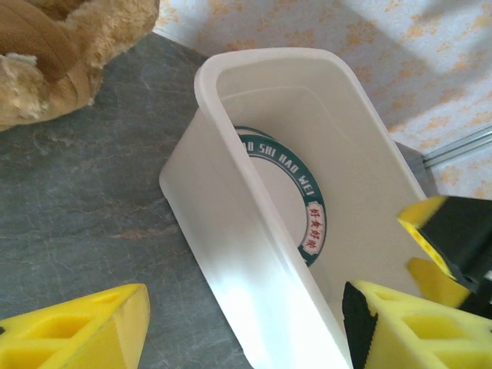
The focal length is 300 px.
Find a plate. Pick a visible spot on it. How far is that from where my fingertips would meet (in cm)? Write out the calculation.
Where the fingertips would meet: pixel (246, 297), depth ≈ 9.4 cm
Plate: pixel (296, 200), depth ≈ 41.8 cm
Forward = object depth - fingertip depth = 41.8 - 9.4 = 32.4 cm
Right of the fingertips ≈ 7.3 cm
Down from the fingertips ≈ -1.4 cm
Distance = √(forward² + right² + down²) = √(32.4² + 7.3² + (-1.4)²) = 33.2 cm
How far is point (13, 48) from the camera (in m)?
0.239
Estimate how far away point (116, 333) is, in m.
0.072
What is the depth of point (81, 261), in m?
0.296
